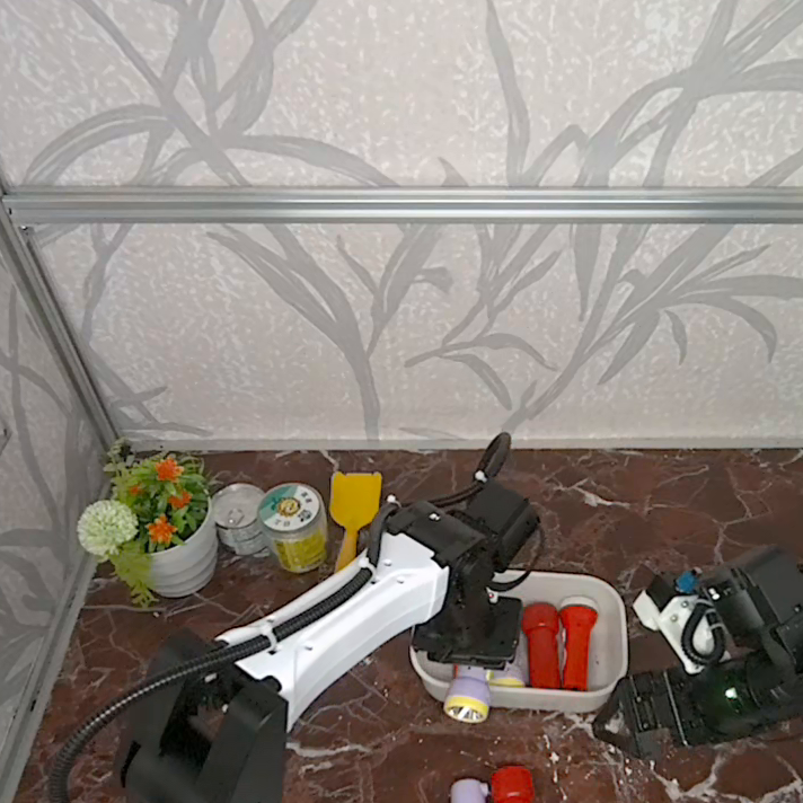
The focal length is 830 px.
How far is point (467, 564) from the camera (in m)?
0.647
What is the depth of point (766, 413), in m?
1.248
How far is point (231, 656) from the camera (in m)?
0.514
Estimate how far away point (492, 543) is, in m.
0.709
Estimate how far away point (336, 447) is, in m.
1.256
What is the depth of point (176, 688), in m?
0.501
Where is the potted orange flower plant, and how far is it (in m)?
(157, 527), 0.969 m
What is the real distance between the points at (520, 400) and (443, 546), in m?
0.622
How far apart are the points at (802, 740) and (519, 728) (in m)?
0.321
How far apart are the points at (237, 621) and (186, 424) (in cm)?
36.4
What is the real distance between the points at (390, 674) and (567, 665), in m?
0.212
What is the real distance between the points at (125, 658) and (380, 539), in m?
0.544
